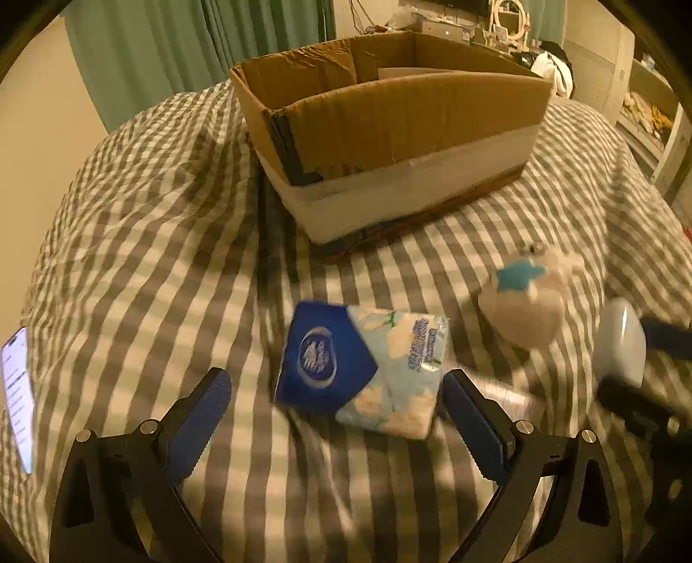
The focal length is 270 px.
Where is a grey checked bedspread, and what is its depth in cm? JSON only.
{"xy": [174, 266], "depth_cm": 12.6}
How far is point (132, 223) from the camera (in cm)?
12.9
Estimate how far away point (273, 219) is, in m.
0.186
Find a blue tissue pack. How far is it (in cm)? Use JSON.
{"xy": [361, 366], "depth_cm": 10.6}
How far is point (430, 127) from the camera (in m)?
0.108
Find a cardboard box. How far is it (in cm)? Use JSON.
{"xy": [368, 130], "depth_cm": 9.9}
